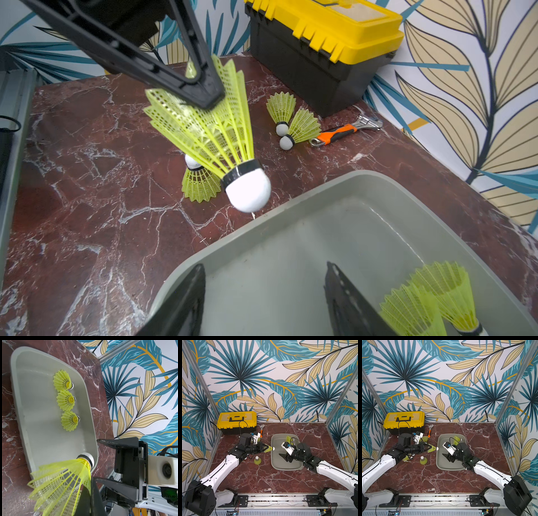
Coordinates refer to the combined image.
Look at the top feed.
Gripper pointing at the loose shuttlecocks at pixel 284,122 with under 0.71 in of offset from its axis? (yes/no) No.
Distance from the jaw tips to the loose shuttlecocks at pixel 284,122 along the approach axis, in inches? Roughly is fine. ~13 in.
